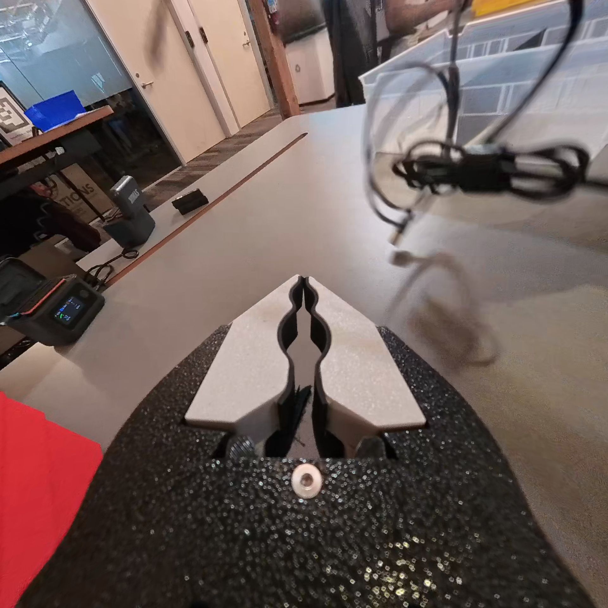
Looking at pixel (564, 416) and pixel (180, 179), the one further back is pixel (180, 179).
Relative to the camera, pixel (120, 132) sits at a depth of 306.7 cm.
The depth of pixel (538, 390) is 14.7 cm.
